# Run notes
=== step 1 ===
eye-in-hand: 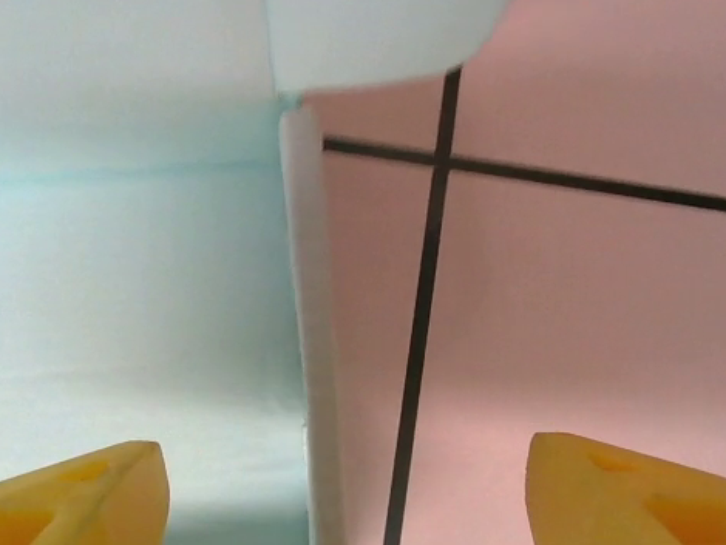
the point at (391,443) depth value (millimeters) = 146
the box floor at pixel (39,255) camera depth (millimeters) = 140
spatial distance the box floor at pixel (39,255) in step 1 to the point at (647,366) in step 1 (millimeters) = 149
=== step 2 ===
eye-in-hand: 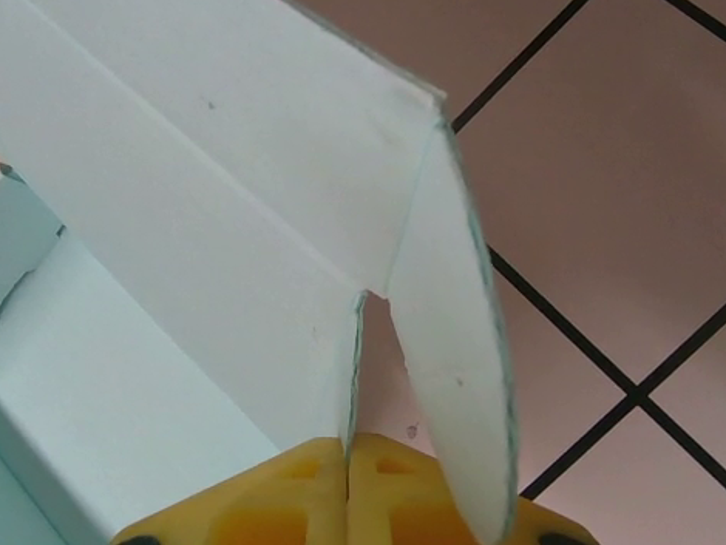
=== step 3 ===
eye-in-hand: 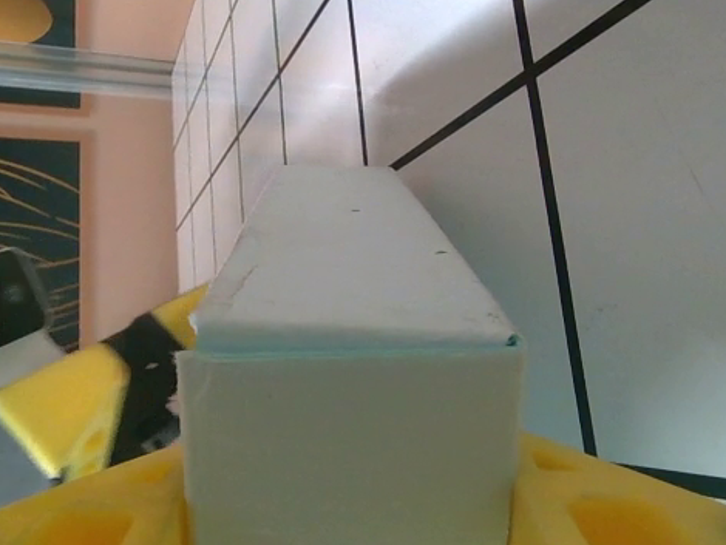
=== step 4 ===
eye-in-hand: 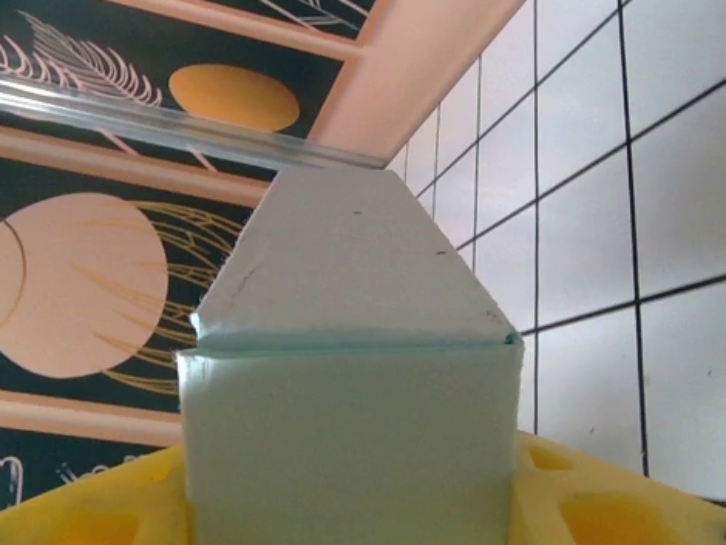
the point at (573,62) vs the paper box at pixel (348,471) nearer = paper box at pixel (348,471)
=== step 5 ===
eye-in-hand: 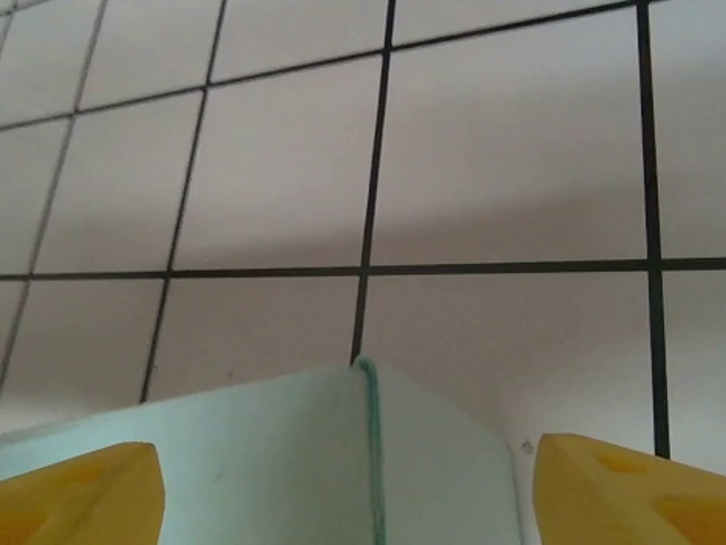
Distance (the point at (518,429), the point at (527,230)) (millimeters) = 67
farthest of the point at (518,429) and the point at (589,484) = point at (518,429)
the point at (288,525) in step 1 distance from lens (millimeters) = 144
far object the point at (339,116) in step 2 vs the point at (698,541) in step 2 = point at (698,541) in step 2
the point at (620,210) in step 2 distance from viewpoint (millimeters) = 194
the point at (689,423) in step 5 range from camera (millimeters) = 180
